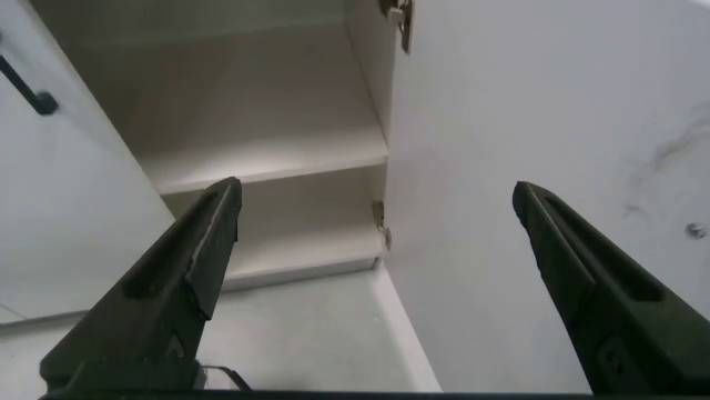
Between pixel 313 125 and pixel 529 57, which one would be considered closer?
pixel 529 57

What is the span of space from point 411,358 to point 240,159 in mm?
528

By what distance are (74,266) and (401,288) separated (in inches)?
24.01

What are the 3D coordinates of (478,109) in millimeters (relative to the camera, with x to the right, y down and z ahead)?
(110, -75, 318)

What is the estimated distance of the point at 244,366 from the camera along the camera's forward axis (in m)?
0.77

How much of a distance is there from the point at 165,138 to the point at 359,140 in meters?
0.34

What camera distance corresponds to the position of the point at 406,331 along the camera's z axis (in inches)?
31.08

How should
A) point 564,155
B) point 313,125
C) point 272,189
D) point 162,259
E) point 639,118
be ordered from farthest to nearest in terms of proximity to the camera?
point 272,189 → point 313,125 → point 564,155 → point 639,118 → point 162,259

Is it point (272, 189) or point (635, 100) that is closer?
point (635, 100)

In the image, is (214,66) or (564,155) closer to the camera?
(564,155)

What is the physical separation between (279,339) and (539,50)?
747 millimetres

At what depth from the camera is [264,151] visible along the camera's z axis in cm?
61.1

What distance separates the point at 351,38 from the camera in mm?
803

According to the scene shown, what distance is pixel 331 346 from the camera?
78.2 centimetres

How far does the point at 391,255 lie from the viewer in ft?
2.43

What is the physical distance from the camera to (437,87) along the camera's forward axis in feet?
1.24

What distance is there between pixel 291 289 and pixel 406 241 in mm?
366

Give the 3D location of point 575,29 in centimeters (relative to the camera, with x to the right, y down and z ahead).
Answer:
(12.9, -9.6, 21.1)

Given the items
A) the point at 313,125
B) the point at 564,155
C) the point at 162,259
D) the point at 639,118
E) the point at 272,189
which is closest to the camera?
the point at 162,259

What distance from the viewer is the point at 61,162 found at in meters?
0.48

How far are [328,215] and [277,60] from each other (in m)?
0.35

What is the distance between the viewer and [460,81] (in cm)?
33.4

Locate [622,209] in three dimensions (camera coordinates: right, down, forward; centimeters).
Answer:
(15.6, 0.8, 20.8)
